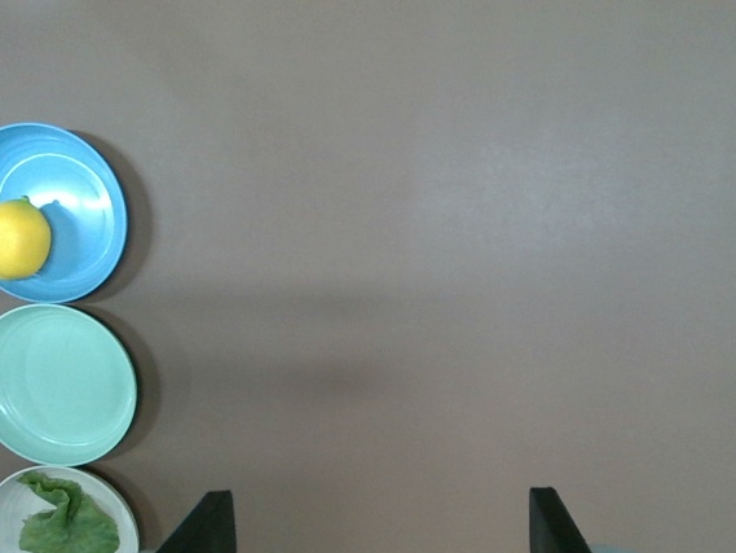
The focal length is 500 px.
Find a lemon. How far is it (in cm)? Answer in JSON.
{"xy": [23, 227], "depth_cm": 52.5}
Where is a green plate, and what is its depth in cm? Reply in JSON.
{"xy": [67, 374], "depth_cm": 58.9}
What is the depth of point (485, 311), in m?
0.570
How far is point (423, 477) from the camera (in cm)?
60.4
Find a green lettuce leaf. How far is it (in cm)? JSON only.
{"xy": [73, 534], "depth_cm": 61.1}
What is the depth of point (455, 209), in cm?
55.4
